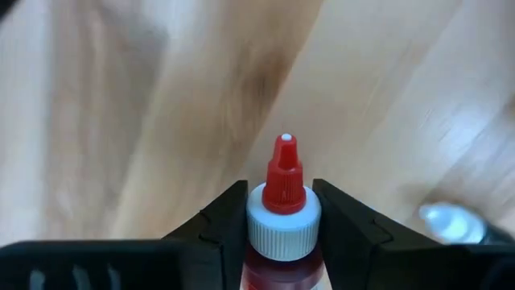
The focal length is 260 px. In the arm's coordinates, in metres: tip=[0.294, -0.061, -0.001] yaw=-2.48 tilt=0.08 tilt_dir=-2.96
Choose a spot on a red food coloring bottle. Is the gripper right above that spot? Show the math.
Red food coloring bottle: pixel (282, 242)
Where the gripper would land: (283, 192)
Gap right in the image ≈ -0.005 m
Gap up in the image ≈ 0.000 m
Image right, in the arm's axes = (cos(yaw), sin(yaw)) = (cos(-2.48), sin(-2.48)) = (-0.789, -0.614)
Image up, in the arm's axes = (-sin(yaw), cos(yaw)) = (0.614, -0.789)
Move = gap right · image right + gap up · image up = -0.005 · (-0.789, -0.614) + 0.000 · (0.614, -0.789) = (0.004, 0.003) m
Goal = tip + move = (0.294, -0.061) + (0.004, 0.003) = (0.298, -0.058) m
Length of the move = √(0.004² + 0.003²) = 0.005 m
Lined up (within 0.02 m)? 0.005 < 0.02, so yes
